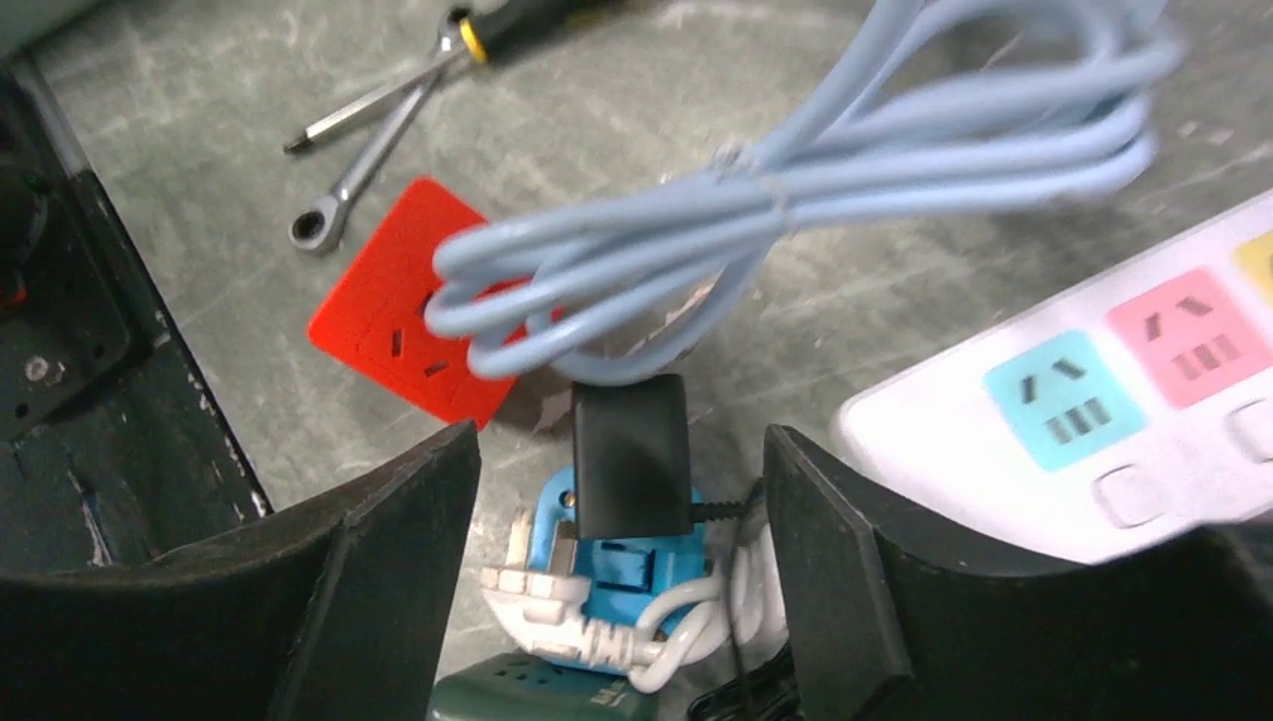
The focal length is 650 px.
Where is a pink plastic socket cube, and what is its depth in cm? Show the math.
Position in the image: (1200, 349)
Edge pixels: (1154, 289), (1229, 386)
Size in pixels = √((1229 - 1154)² + (386 - 289)²) = 123 px
Physical size ≈ 3.4 cm
Depth = focal length · physical size / size in pixels = 650 · 3.4 / 123 = 18.0 cm
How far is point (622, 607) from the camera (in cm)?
20.0
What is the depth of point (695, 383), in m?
0.242
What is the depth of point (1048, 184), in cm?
13.5
